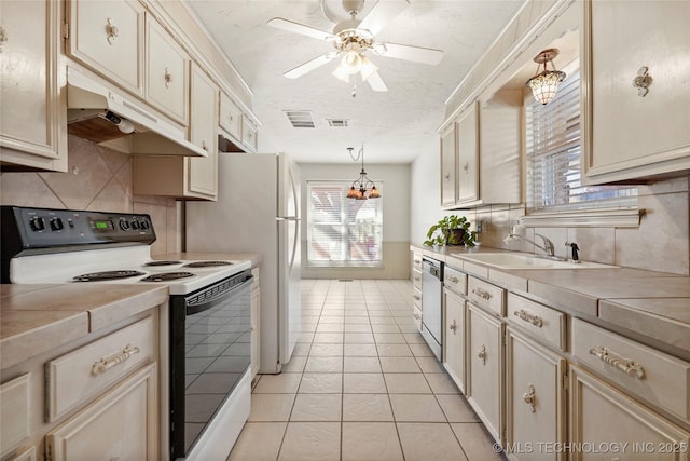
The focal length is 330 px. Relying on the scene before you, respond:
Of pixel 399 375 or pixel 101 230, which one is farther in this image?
pixel 399 375

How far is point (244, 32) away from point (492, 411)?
2.87m

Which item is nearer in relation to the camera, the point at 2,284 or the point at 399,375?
the point at 2,284

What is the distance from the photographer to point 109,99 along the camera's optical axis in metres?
1.19

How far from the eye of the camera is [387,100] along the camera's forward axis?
367cm

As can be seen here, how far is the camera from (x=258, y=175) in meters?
2.56

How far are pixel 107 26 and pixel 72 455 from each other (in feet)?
5.05

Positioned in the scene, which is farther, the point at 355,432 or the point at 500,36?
the point at 500,36

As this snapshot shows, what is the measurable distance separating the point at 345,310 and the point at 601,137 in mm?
3657

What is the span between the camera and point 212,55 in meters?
2.50

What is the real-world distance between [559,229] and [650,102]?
1.10 metres

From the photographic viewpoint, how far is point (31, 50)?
102 cm

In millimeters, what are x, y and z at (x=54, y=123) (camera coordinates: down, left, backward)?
(-357, 972, -1104)

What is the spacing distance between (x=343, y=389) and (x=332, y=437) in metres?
0.54

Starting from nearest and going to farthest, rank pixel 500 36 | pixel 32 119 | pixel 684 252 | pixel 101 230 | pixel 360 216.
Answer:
pixel 32 119 < pixel 684 252 < pixel 101 230 < pixel 500 36 < pixel 360 216

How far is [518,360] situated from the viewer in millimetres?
1428

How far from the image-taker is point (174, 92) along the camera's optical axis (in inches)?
75.7

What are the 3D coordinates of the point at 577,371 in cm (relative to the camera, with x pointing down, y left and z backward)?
(45, -75, -106)

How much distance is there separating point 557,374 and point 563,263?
913mm

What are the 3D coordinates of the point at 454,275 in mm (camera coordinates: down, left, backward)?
(308, -744, -2246)

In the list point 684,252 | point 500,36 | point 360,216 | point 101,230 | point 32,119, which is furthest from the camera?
point 360,216

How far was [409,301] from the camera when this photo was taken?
503 cm

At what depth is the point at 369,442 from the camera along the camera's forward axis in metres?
1.77
